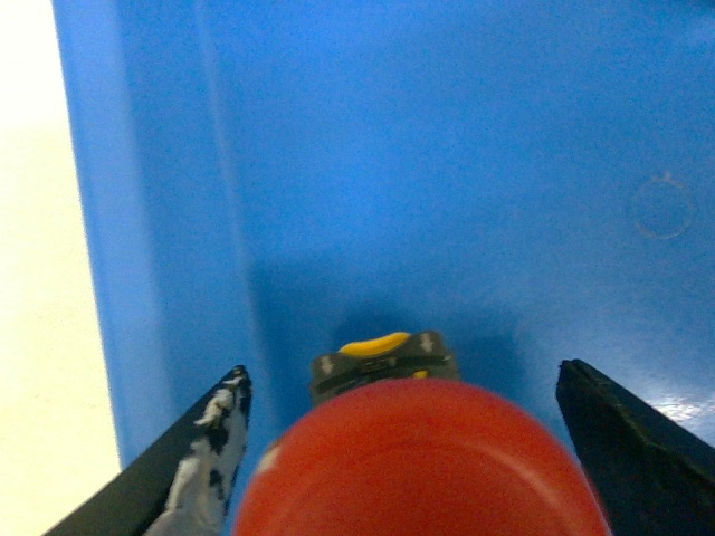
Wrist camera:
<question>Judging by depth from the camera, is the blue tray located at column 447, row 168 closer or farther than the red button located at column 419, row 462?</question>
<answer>farther</answer>
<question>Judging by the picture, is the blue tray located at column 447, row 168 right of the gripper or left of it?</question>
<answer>right</answer>
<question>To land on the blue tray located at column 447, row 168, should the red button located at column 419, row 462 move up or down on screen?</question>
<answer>up</answer>
